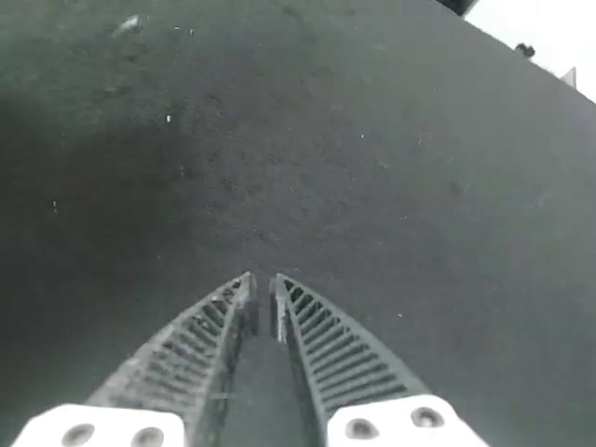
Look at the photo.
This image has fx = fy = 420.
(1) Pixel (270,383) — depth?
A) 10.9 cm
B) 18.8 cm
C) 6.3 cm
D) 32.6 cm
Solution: B
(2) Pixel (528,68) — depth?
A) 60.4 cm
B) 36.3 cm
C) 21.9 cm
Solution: B
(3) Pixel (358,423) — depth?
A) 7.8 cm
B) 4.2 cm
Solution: A
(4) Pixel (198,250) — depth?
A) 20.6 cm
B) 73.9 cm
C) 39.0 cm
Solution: A
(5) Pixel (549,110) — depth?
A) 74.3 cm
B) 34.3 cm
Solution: B
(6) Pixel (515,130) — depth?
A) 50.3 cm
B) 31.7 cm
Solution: B
